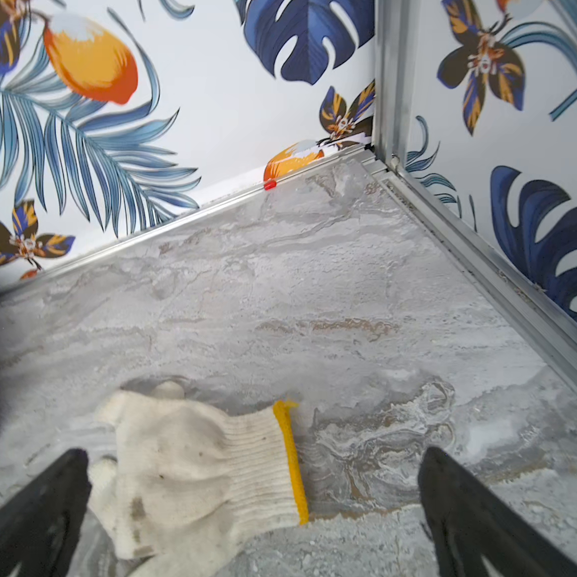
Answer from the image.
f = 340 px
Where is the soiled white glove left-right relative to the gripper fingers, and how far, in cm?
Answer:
Left by 4.1cm.
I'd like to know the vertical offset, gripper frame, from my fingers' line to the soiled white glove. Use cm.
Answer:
Down by 13.8cm.
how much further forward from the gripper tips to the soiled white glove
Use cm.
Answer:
8.5cm.
